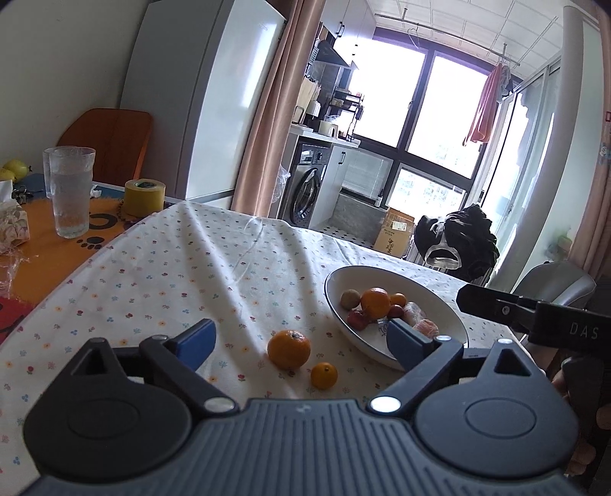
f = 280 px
(1) Work out how far the yellow tape roll is from the camera's viewpoint.
Solution: About 0.435 m.
(2) Work out how far the white bowl is from the camera's viewpoint.
Solution: About 0.394 m.
(3) Work out how far the small tangerine is from the camera's viewpoint.
Solution: About 0.238 m.
(4) I need the width of the small tangerine.
Solution: About 0.025 m.
(5) what's the real distance the white bowl located at (429,304) to the yellow tape roll located at (144,197)
Solution: About 0.501 m.
